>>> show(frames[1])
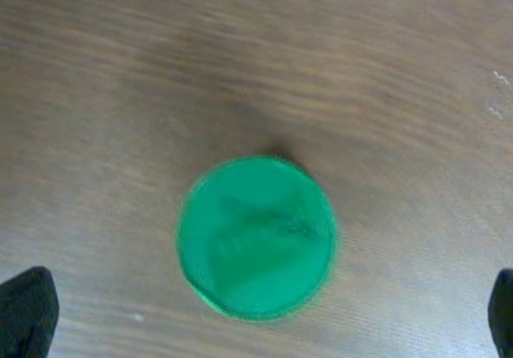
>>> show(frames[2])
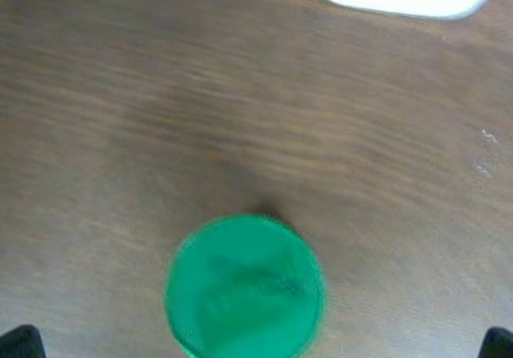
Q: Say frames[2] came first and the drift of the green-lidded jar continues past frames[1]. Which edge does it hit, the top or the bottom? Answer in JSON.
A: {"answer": "the top"}
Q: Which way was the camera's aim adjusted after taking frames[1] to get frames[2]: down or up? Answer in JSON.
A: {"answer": "up"}
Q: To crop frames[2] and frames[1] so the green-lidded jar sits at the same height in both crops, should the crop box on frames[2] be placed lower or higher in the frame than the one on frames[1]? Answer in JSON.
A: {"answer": "lower"}
